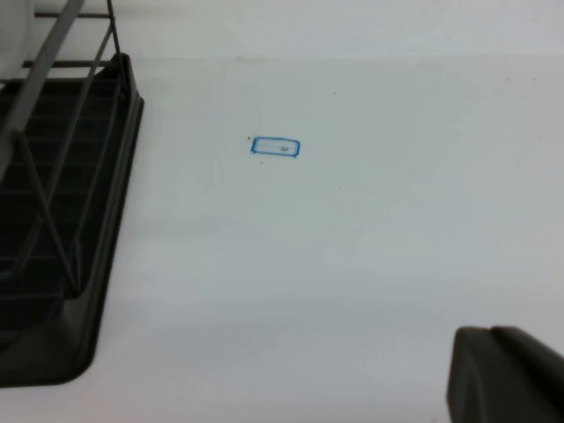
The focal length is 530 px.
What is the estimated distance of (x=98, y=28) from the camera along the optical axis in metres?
0.503

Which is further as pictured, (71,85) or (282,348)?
(71,85)

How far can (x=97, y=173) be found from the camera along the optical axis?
34.6 centimetres

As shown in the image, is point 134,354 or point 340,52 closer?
point 134,354

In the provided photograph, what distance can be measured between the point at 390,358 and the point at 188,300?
117mm

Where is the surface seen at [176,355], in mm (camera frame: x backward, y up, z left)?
(-278, -72, 51)

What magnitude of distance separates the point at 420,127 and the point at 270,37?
0.178 m

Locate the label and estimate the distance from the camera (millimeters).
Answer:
(274, 147), 417 millimeters

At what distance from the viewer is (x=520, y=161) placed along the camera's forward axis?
16.26 inches

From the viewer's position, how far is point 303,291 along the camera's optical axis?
1.028 ft

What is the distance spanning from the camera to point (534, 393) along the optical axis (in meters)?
0.086

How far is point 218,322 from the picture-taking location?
29.5 cm

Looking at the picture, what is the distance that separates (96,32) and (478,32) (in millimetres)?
366

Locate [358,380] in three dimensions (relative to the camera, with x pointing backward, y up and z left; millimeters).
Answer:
(-274, -84, -43)

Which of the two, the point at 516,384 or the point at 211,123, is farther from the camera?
the point at 211,123

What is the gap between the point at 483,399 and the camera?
0.089 metres

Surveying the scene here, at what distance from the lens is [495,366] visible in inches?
3.71

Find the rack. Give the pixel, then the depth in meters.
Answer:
[61,211], 0.326 meters

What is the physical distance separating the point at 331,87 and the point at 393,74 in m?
0.066
